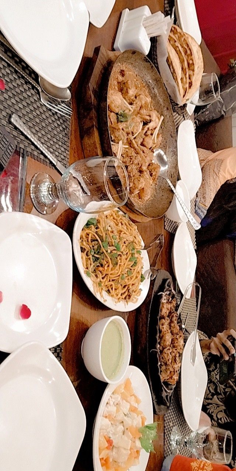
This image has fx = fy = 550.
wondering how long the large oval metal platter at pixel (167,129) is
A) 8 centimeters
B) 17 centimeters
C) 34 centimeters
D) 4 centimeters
C
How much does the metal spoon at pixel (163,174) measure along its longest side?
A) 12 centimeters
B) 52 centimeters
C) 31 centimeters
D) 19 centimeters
D
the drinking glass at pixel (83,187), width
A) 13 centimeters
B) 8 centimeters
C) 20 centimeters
B
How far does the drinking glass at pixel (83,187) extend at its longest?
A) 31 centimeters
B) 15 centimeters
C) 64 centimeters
B
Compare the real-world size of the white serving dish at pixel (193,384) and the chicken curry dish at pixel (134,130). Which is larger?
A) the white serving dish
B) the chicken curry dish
B
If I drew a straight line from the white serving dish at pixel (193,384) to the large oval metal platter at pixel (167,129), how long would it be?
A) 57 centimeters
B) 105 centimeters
A
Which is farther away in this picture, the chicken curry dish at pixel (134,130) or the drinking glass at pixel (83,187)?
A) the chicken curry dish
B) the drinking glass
A
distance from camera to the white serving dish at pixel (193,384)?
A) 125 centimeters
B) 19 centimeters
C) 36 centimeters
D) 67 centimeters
A
